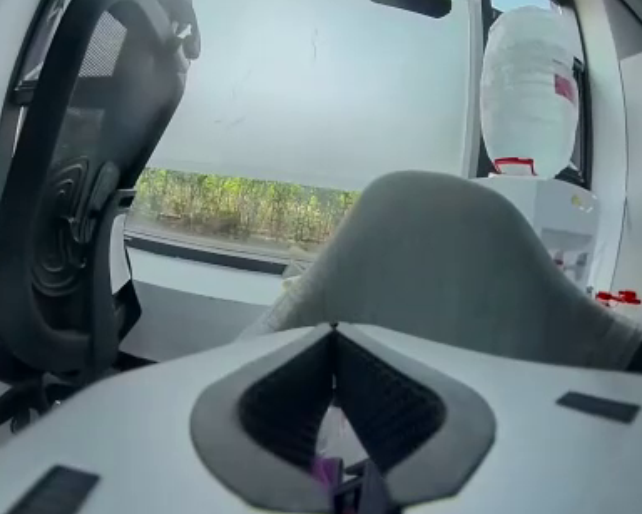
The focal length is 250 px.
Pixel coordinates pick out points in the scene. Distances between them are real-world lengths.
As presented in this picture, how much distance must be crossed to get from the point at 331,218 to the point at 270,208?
0.276 meters

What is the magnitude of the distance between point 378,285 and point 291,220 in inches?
33.24

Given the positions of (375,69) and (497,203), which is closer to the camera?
(497,203)

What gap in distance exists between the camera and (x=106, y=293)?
396mm

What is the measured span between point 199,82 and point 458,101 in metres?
1.236

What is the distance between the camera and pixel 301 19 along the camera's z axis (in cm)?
81.8

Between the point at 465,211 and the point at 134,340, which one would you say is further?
the point at 134,340

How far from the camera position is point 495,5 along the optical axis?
2.677 feet

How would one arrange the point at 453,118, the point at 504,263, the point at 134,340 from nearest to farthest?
the point at 504,263 → the point at 134,340 → the point at 453,118

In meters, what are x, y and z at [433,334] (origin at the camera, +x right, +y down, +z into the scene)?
(0.148, 0.107, 0.323)

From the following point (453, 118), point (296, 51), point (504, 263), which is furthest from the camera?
point (453, 118)

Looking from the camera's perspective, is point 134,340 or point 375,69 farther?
point 375,69

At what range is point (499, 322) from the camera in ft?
1.036

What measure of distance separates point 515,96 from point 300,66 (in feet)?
2.830

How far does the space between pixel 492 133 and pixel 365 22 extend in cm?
86.9

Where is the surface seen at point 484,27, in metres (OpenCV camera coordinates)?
(0.838, -1.101, 0.785)

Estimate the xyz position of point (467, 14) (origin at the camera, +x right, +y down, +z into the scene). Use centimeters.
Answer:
(81.2, -126.4, 83.4)

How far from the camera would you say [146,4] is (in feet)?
0.676

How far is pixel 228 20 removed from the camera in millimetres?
794

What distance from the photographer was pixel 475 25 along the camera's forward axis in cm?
81.9

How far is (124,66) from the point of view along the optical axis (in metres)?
0.282

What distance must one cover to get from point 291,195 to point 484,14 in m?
1.387

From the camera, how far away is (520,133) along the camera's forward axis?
453 millimetres
